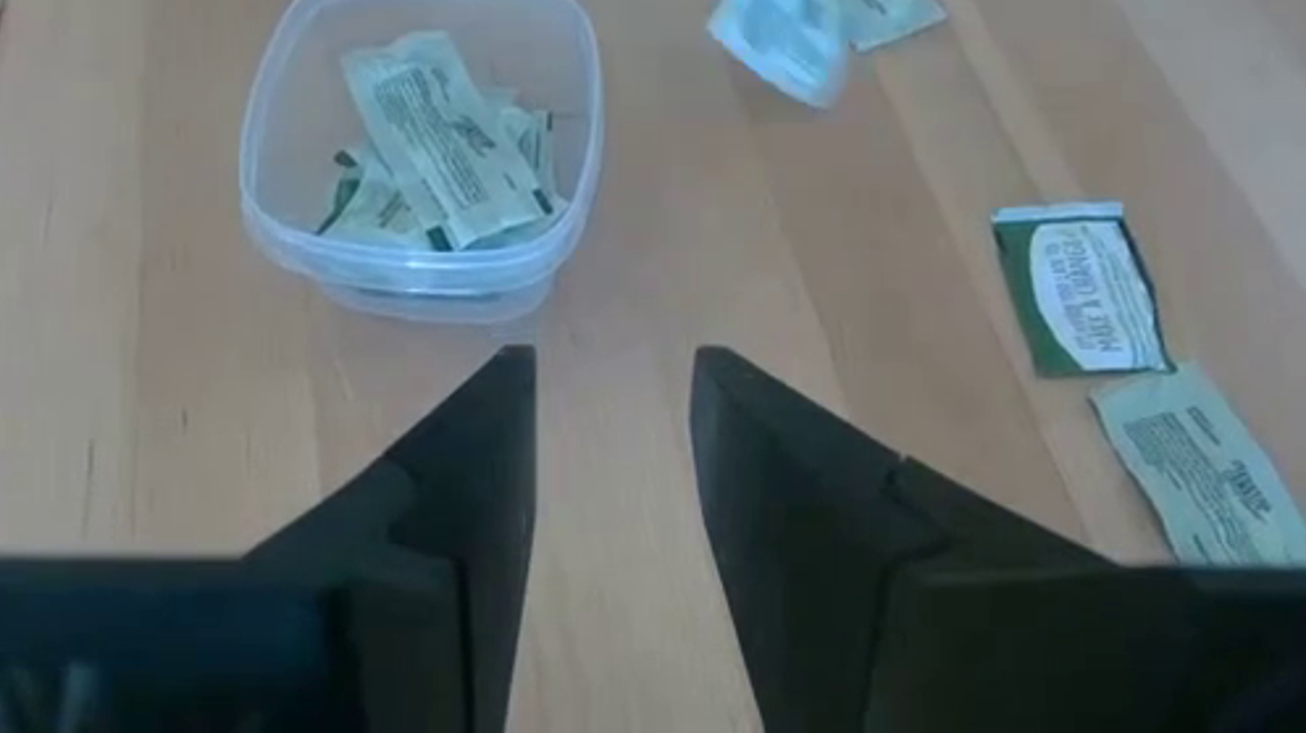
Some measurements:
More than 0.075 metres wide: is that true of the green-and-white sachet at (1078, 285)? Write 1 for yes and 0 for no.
0
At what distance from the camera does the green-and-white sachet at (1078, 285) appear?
0.239 metres.
